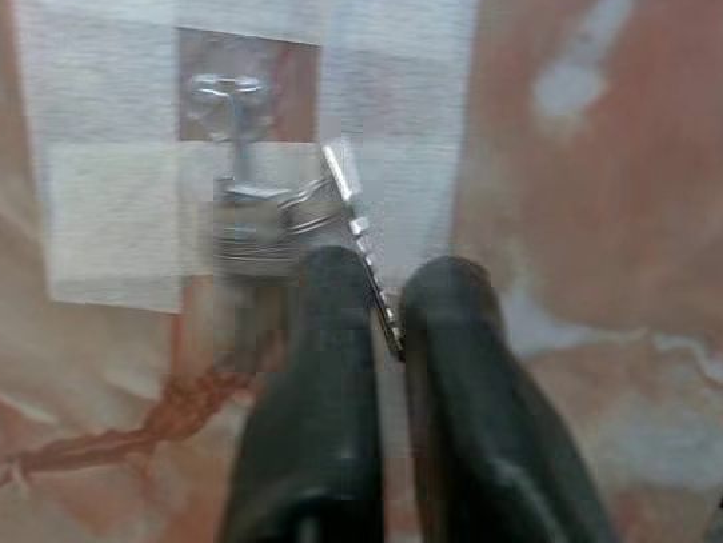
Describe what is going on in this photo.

Two dark gripper fingers reach up from the bottom and hold a key next to some shiny rings and a clear hook-like piece. Strips of pale tape are stuck to a surface with a reddish-brown and cream marbled pattern. The picture is somewhat blurry.

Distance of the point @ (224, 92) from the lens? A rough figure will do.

The camera is separated from the point @ (224, 92) by 4 in.

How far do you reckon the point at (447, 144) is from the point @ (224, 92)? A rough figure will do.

The estimated distance from the point @ (224, 92) to the point at (447, 144) is 2 in.

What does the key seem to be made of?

Shiny silver metal

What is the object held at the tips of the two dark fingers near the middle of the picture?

It looks like a silver metal key, seen nearly edge-on.

